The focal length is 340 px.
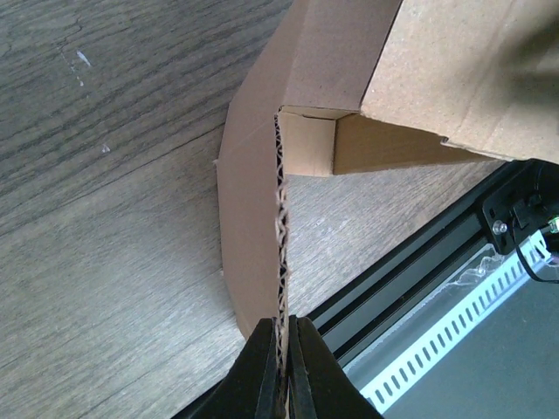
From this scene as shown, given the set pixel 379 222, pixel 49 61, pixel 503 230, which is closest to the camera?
pixel 49 61

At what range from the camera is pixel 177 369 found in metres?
0.27

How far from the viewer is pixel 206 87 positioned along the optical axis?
10.46 inches

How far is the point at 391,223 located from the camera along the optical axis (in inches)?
13.02

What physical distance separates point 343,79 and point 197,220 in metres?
0.19

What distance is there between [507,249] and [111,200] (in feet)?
1.29

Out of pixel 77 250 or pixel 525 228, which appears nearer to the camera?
pixel 77 250

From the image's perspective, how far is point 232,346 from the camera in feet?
0.93

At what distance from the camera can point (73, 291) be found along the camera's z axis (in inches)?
9.51

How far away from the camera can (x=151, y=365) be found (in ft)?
0.86

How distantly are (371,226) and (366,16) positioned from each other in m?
0.24

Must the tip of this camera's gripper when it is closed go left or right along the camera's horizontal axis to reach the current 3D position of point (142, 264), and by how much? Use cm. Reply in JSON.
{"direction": "left", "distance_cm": 10.6}

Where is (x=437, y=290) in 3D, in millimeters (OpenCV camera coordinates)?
(158, 80, 349)

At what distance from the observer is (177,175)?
262mm

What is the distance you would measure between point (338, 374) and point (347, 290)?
0.27m

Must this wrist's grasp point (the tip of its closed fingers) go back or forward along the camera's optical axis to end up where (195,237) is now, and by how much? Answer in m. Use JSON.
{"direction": "forward", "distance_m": 0.173}

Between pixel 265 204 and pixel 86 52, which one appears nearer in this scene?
pixel 265 204

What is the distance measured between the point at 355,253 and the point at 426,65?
0.848 feet

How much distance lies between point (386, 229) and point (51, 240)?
276 millimetres

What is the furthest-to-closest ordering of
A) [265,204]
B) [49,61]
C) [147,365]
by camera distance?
[147,365], [49,61], [265,204]

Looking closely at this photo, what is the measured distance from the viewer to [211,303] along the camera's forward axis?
0.28 meters

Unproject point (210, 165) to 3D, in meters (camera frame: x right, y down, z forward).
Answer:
(-0.057, -0.037, 0.270)

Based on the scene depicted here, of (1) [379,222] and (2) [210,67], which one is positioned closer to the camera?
(2) [210,67]

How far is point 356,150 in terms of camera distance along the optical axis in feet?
0.81

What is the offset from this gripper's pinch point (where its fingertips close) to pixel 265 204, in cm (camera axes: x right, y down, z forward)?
(-0.6, -3.7, 1.2)

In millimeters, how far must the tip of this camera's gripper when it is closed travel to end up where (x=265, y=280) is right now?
20

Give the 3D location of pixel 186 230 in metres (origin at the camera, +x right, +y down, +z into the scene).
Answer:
(-0.075, 0.014, 0.266)
